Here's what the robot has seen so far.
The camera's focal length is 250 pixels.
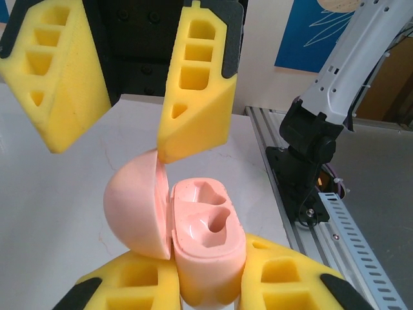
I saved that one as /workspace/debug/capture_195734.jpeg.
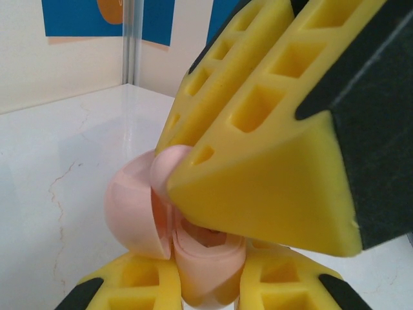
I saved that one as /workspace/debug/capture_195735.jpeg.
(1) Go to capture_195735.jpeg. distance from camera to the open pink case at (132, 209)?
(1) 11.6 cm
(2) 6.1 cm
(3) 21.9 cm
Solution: (2) 6.1 cm
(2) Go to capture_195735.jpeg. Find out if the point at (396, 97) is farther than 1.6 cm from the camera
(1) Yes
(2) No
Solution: (1) Yes
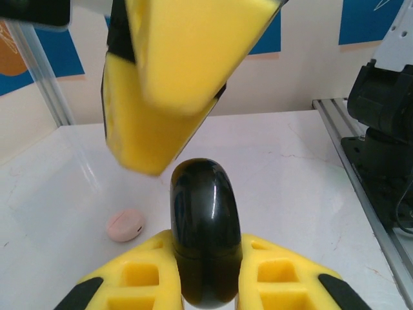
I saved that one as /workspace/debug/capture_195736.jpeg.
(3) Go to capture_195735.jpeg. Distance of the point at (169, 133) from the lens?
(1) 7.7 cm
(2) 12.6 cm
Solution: (1) 7.7 cm
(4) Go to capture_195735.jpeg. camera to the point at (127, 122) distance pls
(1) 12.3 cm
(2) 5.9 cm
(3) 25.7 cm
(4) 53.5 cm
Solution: (4) 53.5 cm
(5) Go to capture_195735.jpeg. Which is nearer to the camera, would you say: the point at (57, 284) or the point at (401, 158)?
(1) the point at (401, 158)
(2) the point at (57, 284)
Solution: (1) the point at (401, 158)
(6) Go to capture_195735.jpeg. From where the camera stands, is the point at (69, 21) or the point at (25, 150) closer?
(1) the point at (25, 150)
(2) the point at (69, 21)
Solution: (1) the point at (25, 150)
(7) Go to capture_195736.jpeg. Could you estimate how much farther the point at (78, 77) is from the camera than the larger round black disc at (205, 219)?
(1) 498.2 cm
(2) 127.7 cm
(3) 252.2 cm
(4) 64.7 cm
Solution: (4) 64.7 cm
